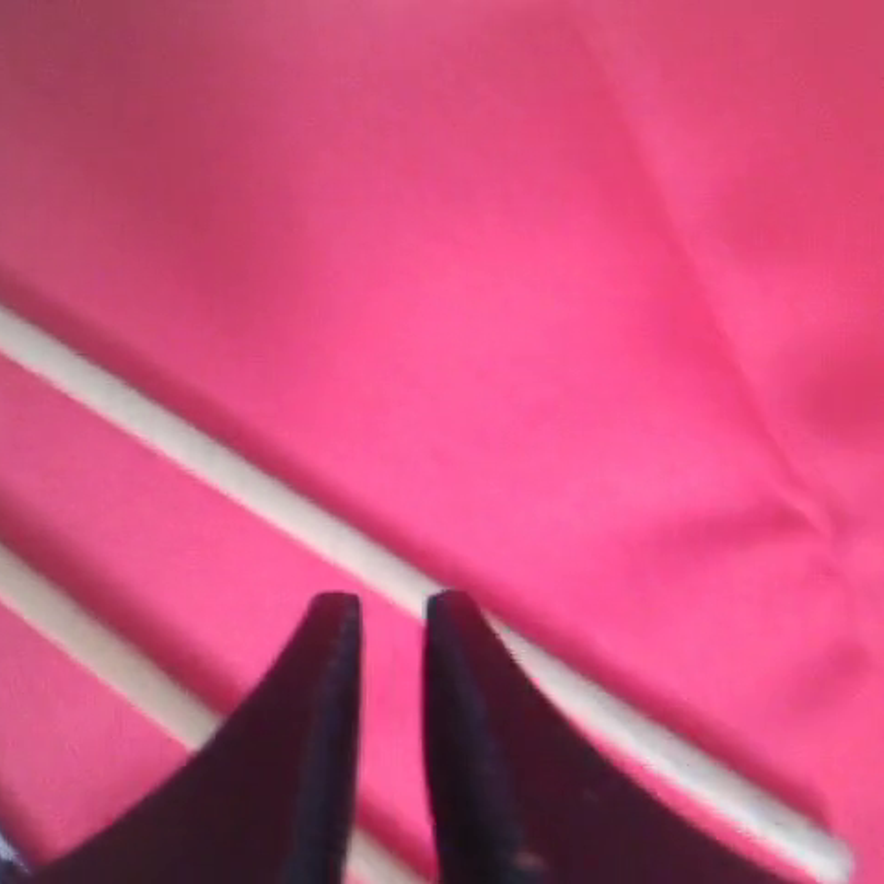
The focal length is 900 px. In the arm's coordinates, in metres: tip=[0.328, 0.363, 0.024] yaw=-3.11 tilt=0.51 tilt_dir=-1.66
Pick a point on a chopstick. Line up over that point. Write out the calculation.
Chopstick: pixel (170, 431)
Where the gripper would land: (376, 629)
Gap right in the picture: about -0.038 m
Gap up in the picture: about 0.034 m
Picture right, in the arm's axes = (cos(yaw), sin(yaw)) = (cos(-3.11), sin(-3.11)) = (-1.000, -0.032)
Picture up, in the arm's axes = (-sin(yaw), cos(yaw)) = (0.032, -1.000)
Move = gap right * picture right + gap up * picture up = -0.038 * (-1.000, -0.032) + 0.034 * (0.032, -1.000) = (0.039, -0.033) m
Goal = tip + move = (0.328, 0.363) + (0.039, -0.033) = (0.367, 0.330) m
Distance to move = sqrt(0.039^2 + (-0.033)^2) = 0.051 m
Lined up before the move (within 0.02 m)? 0.051 >= 0.02, so no
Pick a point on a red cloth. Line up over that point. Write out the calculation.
Red cloth: pixel (632, 277)
Where the gripper would land: (376, 629)
Gap right in the picture: about 0.050 m
Gap up in the picture: about 0.068 m
Picture right, in the arm's axes = (cos(yaw), sin(yaw)) = (cos(-3.11), sin(-3.11)) = (-1.000, -0.032)
Picture up, in the arm's axes = (-sin(yaw), cos(yaw)) = (0.032, -1.000)
Move = gap right * picture right + gap up * picture up = 0.050 * (-1.000, -0.032) + 0.068 * (0.032, -1.000) = (-0.048, -0.070) m
Goal = tip + move = (0.328, 0.363) + (-0.048, -0.070) = (0.280, 0.293) m
Distance to move = sqrt((-0.048)^2 + (-0.070)^2) = 0.085 m
Lined up before the move (within 0.02 m)? 0.085 >= 0.02, so no
